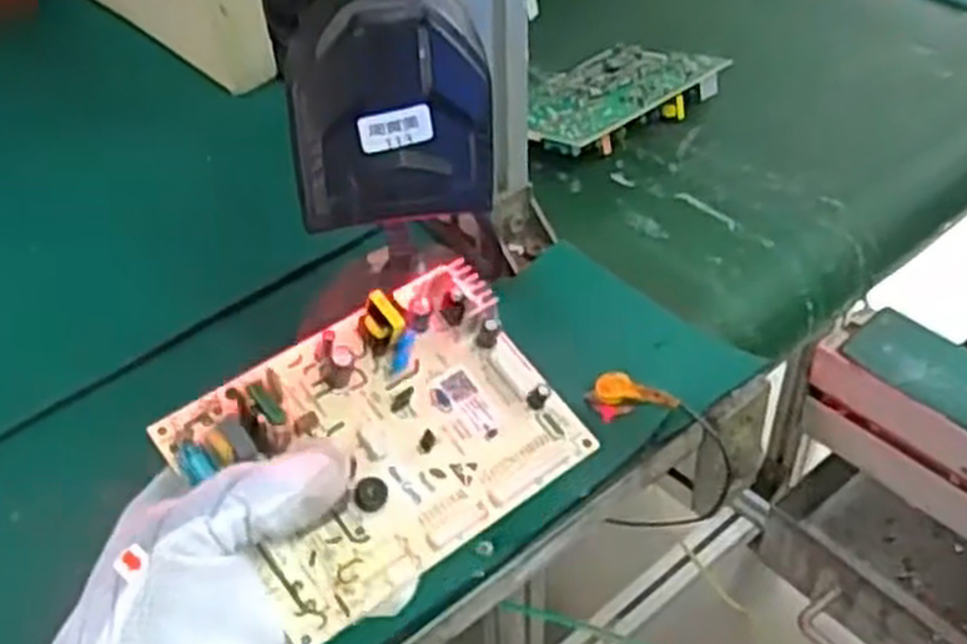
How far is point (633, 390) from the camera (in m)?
0.468
